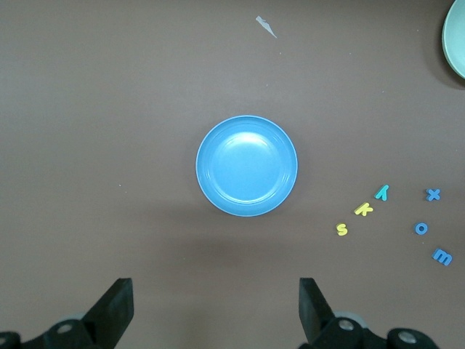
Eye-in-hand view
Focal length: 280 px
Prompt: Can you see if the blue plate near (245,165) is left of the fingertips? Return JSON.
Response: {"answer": false}

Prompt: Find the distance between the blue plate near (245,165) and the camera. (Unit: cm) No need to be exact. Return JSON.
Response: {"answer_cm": 56}

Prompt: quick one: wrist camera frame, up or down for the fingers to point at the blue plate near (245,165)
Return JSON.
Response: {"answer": "up"}

